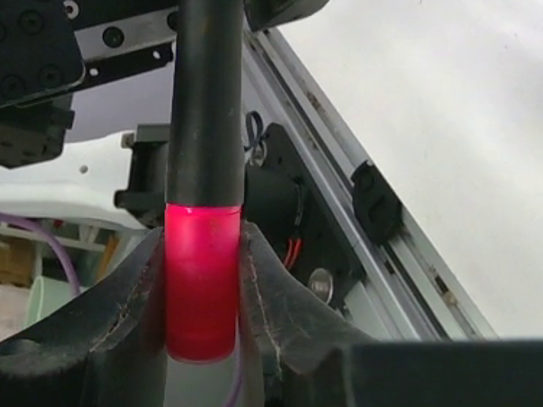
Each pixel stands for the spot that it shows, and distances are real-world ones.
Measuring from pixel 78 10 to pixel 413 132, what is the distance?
0.275m

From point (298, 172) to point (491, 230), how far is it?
0.199m

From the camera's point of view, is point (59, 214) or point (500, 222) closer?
point (500, 222)

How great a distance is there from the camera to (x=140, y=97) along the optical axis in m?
0.704

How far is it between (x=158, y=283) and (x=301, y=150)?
15.54 inches

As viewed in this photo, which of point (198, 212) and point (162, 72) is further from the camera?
point (162, 72)

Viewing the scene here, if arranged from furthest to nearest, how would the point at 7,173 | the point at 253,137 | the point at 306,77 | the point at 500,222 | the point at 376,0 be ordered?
the point at 253,137, the point at 306,77, the point at 376,0, the point at 7,173, the point at 500,222

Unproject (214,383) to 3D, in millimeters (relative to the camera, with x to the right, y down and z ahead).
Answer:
(-54, 166, 536)

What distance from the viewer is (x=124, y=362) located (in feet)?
0.250

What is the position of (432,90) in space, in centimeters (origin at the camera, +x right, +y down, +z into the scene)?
(10.6, -7.5, 38.1)

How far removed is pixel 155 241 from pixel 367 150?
31.8 centimetres

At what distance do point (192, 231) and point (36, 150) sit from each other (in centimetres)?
20.0

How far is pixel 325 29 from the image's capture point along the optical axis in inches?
19.99

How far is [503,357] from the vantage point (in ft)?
0.115

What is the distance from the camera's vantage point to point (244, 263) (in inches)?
4.50

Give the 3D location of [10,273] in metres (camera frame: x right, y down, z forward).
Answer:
(-0.920, 0.248, 1.962)

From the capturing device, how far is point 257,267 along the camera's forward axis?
0.110m

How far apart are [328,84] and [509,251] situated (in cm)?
22.9

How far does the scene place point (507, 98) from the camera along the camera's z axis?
1.079 feet

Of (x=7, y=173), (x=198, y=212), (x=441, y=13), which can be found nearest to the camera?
(x=198, y=212)

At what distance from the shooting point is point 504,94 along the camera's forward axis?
0.331m

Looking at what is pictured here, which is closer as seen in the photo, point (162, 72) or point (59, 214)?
point (59, 214)

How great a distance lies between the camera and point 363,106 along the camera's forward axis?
17.29 inches
